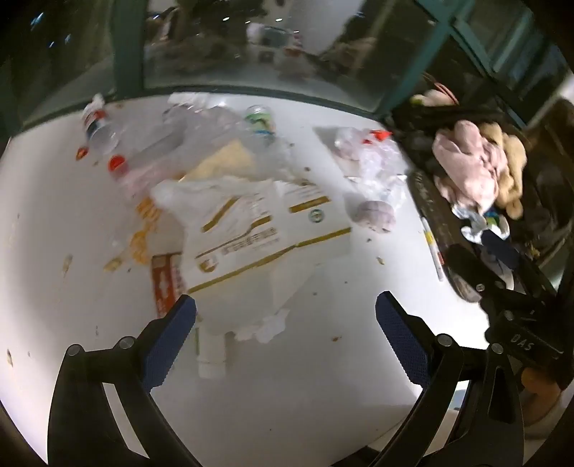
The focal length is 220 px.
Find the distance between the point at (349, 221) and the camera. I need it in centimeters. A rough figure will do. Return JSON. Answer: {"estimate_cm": 40}
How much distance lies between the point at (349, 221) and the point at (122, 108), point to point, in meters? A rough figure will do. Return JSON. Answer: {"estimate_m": 0.61}
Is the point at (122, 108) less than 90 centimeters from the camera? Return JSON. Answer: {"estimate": true}
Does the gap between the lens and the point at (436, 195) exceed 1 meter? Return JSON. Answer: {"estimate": false}
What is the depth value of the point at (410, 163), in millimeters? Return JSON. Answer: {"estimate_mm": 626}
